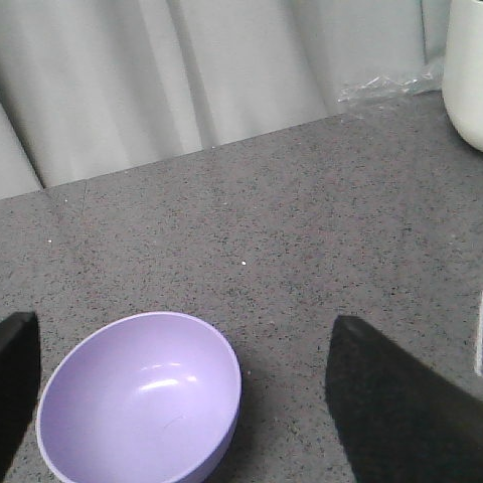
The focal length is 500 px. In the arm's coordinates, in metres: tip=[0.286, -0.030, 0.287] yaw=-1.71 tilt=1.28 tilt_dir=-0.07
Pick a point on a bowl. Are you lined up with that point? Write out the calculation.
Bowl: pixel (140, 405)
Going straight down, the gripper lands: below the picture
Error right in the picture ≈ -0.076 m
Error up in the picture ≈ 0.130 m
Picture right, in the arm's axes = (cos(yaw), sin(yaw)) = (cos(-1.71), sin(-1.71)) = (-0.139, -0.990)
Picture up, in the arm's axes = (-sin(yaw), cos(yaw)) = (0.990, -0.139)
Move = error right × picture right + error up × picture up = -0.076 × (-0.139, -0.990) + 0.130 × (0.990, -0.139) = (0.139, 0.057) m
Goal = tip + move = (0.286, -0.030) + (0.139, 0.057) = (0.425, 0.027) m
Length of the move = √(0.139² + 0.057²) = 0.150 m
Lined up (within 0.02 m)? 0.150 ≥ 0.02, so no
